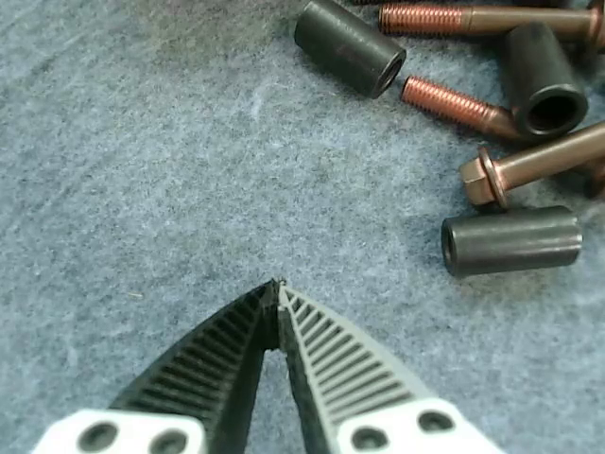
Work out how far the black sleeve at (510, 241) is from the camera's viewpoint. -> In this image, the depth of the black sleeve at (510, 241) is roughly 11.9 cm.
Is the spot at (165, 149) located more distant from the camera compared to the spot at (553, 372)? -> Yes.
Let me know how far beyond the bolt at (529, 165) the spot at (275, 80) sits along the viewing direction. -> How much farther the spot at (275, 80) is than the bolt at (529, 165) from the camera: 2.8 cm.
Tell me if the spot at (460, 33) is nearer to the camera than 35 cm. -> Yes.
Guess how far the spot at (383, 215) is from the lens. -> The spot at (383, 215) is at a depth of 13.8 cm.
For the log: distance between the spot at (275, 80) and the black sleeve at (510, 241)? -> Between the spot at (275, 80) and the black sleeve at (510, 241), the distance is 9.2 cm.
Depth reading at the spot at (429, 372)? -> Relative to the camera, the spot at (429, 372) sits at a depth of 13.0 cm.
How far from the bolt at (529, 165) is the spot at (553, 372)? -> A straight line from the spot at (553, 372) to the bolt at (529, 165) would be 6.1 cm long.
